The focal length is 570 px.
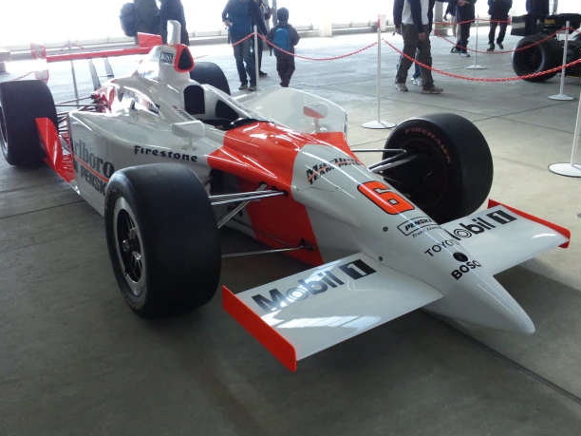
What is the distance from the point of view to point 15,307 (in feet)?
10.2

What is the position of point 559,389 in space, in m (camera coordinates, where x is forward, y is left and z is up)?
(2.38, -1.11, -0.71)

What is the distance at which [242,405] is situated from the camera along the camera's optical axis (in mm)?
2343

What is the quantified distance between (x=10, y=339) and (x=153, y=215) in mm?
1009

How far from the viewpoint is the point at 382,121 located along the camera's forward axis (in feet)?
23.5

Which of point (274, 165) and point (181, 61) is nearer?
point (274, 165)

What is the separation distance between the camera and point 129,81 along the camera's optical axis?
4632 millimetres

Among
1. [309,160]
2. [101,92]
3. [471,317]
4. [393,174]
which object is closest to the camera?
[471,317]

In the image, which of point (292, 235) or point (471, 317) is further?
point (292, 235)

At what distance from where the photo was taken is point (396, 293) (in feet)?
8.08

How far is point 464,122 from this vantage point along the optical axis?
3.68 meters

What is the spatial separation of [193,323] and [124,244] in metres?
0.53

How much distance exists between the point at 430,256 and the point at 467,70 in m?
10.1

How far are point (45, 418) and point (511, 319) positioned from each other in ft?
6.26

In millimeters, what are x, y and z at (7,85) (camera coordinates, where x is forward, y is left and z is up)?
(5388, 2678, 1256)

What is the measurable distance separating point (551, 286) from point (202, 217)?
77.5 inches

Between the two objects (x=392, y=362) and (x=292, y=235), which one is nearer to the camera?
(x=392, y=362)

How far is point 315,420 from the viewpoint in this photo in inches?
88.7

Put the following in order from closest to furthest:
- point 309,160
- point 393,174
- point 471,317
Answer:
point 471,317 → point 309,160 → point 393,174

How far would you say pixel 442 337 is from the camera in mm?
2756

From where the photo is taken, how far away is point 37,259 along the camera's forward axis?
3681 mm

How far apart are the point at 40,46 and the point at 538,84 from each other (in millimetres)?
8124

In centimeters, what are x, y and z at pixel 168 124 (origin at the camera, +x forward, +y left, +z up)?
(398, 85, 65)
